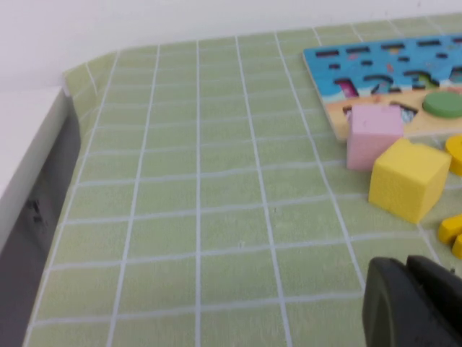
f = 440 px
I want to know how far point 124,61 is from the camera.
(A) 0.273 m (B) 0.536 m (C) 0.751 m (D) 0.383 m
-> B
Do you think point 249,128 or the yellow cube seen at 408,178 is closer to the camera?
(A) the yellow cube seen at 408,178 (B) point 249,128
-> A
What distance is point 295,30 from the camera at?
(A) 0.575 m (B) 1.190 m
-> A
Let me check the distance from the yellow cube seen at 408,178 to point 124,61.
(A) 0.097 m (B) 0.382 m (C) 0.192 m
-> B
